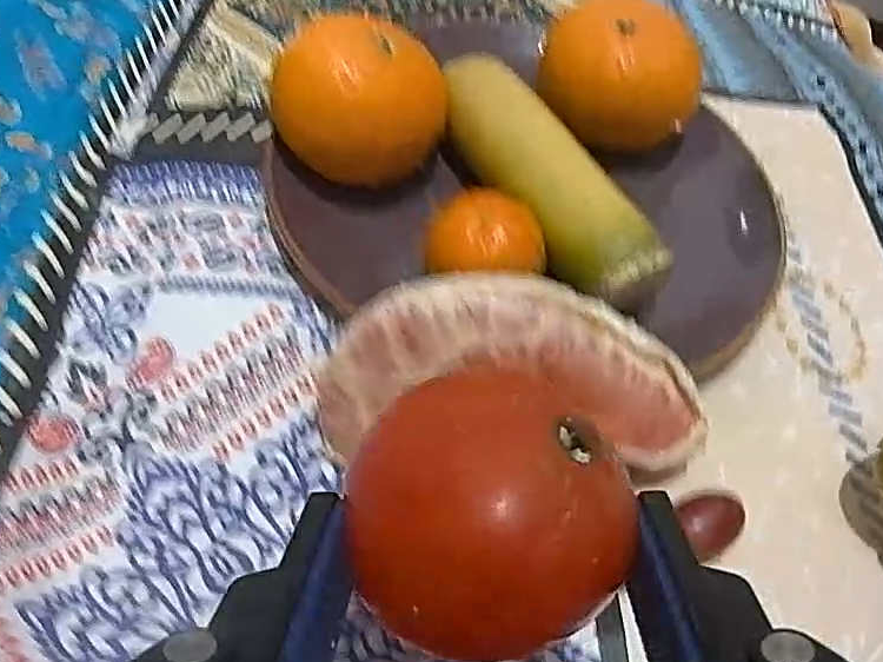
If the pomelo wedge and the small dark red fruit at [710, 524] swapped places, which way would the pomelo wedge have to move across the image, left or right?
right
From the camera's view, which side of the small dark red fruit at [710, 524] faces away from the pomelo wedge, left or right, so a sideways reach there won't hit the pomelo wedge?
right
A graduated filter darkens the photo progressively toward its top edge. Which of the small dark red fruit at [710, 524] or the pomelo wedge gets darkened more?
the pomelo wedge
Which side of the photo, bottom or top, should a crop start from so that the pomelo wedge disappears before the small dark red fruit at [710, 524]?
top
First claim: the red tomato at [491, 509] is closer to the camera than the small dark red fruit at [710, 524]. Second claim: the small dark red fruit at [710, 524] is closer to the camera than the red tomato at [491, 509]. Which should be accepted, the second claim or the first claim?
the first claim
